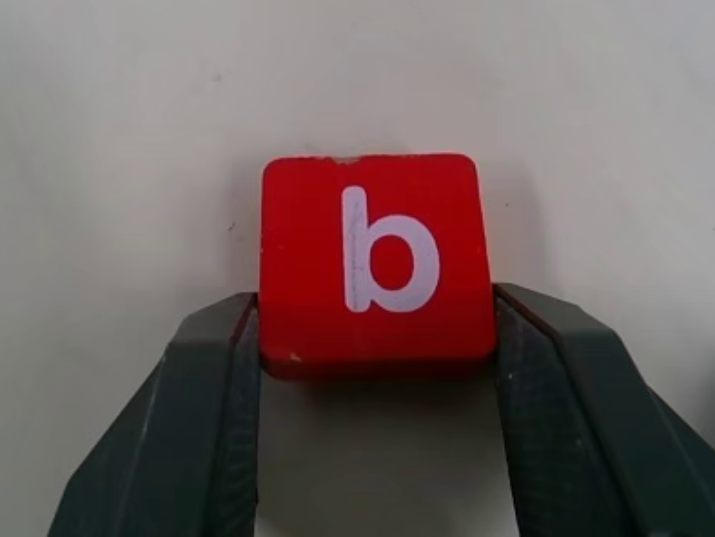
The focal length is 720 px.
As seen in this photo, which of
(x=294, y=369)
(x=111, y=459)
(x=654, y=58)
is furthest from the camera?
(x=654, y=58)

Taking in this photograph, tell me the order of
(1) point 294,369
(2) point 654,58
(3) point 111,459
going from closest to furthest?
(3) point 111,459, (1) point 294,369, (2) point 654,58

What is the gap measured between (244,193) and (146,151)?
0.060 feet

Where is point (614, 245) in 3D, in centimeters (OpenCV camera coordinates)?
(4.2, -0.4, 11.7)

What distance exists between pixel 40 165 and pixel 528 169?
0.270 ft

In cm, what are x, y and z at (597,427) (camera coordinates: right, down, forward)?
(2.2, 1.4, 6.6)

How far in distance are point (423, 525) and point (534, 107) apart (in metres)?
0.07

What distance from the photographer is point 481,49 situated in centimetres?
13.1

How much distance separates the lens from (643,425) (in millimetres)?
66

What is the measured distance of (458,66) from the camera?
130 mm

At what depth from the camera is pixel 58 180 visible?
11.8 cm

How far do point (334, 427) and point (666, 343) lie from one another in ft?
0.17

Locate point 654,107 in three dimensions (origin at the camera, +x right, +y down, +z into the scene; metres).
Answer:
(0.053, -0.029, 0.127)

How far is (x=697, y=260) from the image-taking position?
117 mm

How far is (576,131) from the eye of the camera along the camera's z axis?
0.12 metres

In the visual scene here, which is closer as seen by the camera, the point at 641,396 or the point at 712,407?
the point at 641,396

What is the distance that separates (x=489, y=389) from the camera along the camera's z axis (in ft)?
0.36

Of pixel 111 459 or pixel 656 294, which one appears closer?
pixel 111 459

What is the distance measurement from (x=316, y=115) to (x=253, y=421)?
0.06m

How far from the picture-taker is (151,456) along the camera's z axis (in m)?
0.06

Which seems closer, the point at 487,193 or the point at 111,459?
the point at 111,459

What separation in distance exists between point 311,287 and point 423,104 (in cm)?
4.8

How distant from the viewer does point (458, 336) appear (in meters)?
0.10
